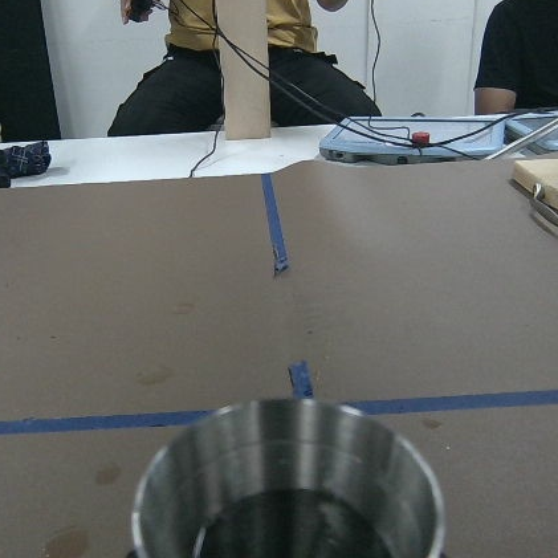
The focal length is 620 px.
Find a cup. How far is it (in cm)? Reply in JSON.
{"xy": [286, 485], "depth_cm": 23.3}
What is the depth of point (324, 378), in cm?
32.1
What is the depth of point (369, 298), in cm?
39.6
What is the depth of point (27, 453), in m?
0.281
